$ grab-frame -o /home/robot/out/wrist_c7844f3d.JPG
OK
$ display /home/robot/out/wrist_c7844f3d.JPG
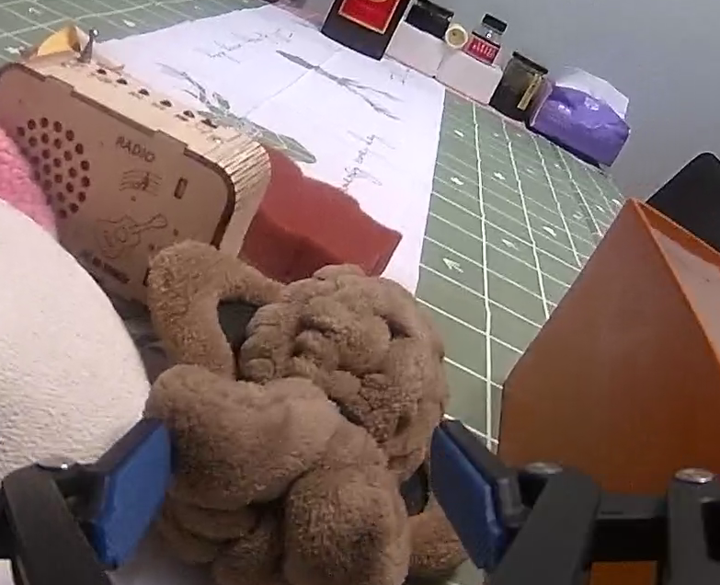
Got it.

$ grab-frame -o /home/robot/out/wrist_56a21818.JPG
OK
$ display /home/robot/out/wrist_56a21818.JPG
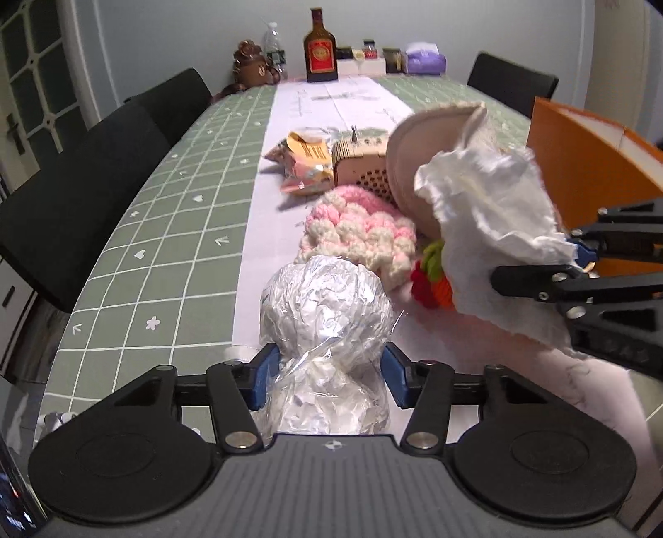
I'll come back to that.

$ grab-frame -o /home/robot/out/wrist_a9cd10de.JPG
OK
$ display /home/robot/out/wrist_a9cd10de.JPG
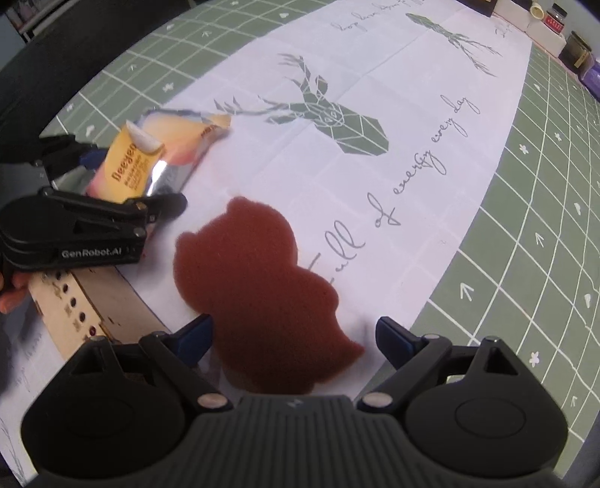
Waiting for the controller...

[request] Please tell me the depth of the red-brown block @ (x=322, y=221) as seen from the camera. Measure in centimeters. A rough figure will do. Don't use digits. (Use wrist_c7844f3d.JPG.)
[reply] thirty-three centimetres
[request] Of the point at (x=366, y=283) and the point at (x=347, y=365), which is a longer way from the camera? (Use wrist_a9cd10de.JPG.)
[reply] the point at (x=366, y=283)
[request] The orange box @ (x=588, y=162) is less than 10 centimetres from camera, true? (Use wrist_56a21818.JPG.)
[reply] nope
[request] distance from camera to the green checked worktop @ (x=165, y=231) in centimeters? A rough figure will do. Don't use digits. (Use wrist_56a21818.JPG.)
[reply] thirty-one centimetres
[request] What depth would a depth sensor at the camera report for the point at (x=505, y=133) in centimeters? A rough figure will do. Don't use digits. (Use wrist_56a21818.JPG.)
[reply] forty-eight centimetres
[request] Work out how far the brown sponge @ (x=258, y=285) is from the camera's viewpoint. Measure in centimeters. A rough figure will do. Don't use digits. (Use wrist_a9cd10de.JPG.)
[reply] fifteen centimetres
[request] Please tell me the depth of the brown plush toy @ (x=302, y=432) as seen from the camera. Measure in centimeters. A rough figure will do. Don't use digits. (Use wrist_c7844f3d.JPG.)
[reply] seventeen centimetres
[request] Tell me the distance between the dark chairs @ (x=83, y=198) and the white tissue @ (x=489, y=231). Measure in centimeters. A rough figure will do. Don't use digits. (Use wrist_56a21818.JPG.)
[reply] forty-five centimetres
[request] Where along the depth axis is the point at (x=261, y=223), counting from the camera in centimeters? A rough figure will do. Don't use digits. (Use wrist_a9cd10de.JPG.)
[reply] sixteen centimetres
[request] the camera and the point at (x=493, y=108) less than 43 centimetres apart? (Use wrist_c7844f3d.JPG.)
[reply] nope
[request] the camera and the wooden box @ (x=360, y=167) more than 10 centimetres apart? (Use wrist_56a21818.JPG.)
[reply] yep
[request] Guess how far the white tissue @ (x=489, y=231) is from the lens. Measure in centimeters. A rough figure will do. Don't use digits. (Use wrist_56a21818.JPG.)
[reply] thirteen centimetres
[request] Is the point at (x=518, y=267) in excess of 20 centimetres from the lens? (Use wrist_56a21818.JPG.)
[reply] nope
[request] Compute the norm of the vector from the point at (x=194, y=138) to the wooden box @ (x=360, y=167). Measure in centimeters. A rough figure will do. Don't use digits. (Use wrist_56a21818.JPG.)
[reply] forty-five centimetres
